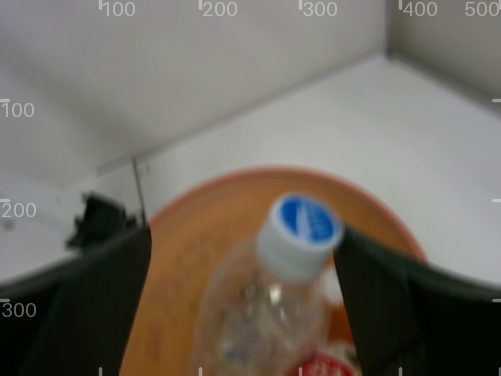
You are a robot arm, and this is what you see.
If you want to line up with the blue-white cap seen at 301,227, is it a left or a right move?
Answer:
Right
